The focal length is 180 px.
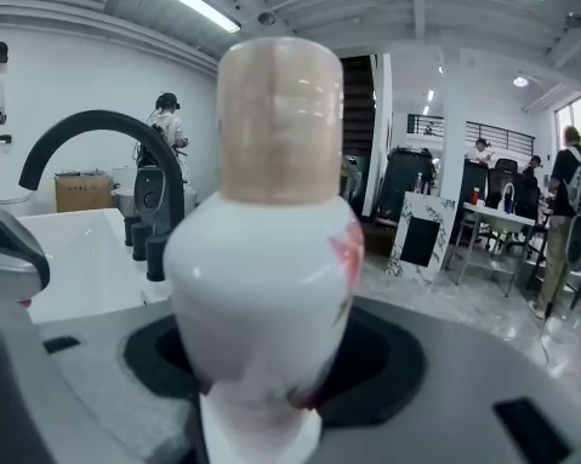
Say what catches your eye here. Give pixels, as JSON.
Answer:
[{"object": "bottle", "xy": [260, 258]}]

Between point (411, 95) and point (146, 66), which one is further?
point (411, 95)

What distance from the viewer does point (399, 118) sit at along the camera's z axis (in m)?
2.704

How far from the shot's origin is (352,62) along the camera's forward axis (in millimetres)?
2015

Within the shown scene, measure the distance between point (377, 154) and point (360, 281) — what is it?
1.661 meters

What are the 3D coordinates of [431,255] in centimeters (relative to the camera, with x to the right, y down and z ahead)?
(129.8, 25.0, 149.4)

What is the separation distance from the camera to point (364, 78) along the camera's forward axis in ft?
7.266

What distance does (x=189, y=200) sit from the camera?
8.745ft

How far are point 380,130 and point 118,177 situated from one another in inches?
140.98

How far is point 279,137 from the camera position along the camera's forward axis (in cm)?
6.1

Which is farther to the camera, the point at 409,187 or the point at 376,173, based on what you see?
the point at 376,173

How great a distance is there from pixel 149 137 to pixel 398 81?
7.361m

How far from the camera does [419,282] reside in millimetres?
1596

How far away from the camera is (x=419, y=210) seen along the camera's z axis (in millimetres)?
1485

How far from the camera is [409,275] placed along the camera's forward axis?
1.633 m

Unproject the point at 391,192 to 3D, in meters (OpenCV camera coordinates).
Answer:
(1.288, -0.478, 2.143)

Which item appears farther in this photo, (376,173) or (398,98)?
(398,98)

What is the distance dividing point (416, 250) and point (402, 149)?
4.210 ft
